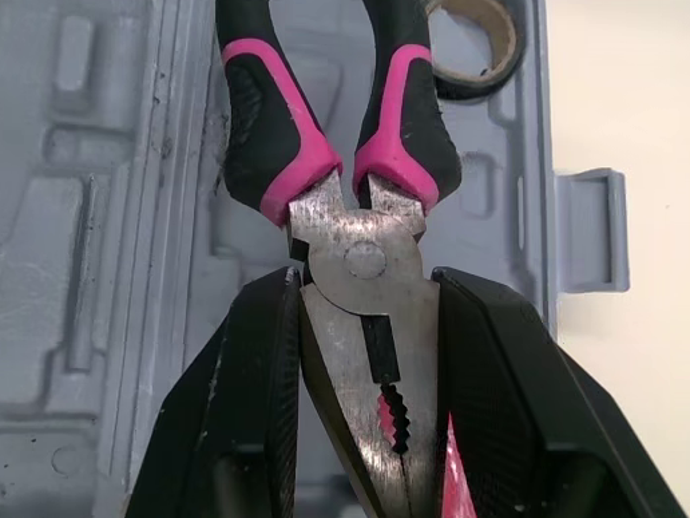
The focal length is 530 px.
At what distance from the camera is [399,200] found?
0.101m

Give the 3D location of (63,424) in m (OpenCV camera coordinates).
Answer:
(-0.078, 0.046, 0.142)

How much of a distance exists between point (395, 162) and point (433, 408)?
0.148 ft

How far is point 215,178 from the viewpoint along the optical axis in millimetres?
158

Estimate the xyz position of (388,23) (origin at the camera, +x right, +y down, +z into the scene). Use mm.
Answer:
(10, -54, 118)

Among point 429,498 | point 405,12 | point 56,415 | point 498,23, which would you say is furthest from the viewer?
point 498,23

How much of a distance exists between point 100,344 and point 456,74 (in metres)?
0.143

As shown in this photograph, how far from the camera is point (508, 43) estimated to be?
0.625 feet

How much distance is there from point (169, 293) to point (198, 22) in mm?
86

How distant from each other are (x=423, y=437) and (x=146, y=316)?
91mm

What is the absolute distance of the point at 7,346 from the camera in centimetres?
13.6

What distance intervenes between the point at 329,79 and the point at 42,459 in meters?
0.145

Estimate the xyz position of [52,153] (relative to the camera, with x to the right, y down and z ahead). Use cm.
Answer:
(-8.8, -3.2, 15.3)

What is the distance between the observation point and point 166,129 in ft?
0.497

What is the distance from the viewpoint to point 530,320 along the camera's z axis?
0.074 meters

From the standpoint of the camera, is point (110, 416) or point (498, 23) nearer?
point (110, 416)

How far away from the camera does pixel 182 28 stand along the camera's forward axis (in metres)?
0.158

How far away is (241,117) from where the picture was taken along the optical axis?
0.100m

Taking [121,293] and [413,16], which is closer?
[413,16]

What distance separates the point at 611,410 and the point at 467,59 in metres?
0.157

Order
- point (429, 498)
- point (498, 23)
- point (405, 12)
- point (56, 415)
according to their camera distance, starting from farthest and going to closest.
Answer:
1. point (498, 23)
2. point (56, 415)
3. point (405, 12)
4. point (429, 498)

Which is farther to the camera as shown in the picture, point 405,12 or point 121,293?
point 121,293

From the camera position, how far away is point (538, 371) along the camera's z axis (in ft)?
0.216
